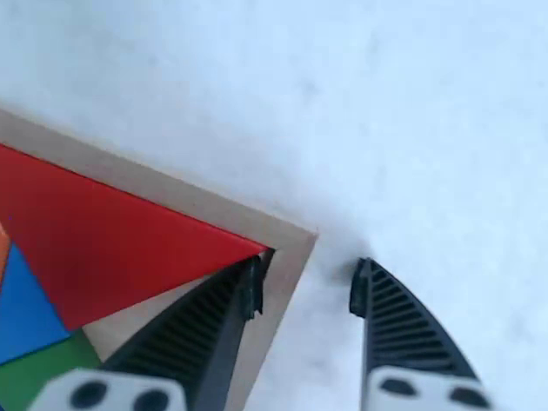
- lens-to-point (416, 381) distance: 3 inches
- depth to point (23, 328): 6 inches
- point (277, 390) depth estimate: 6 inches
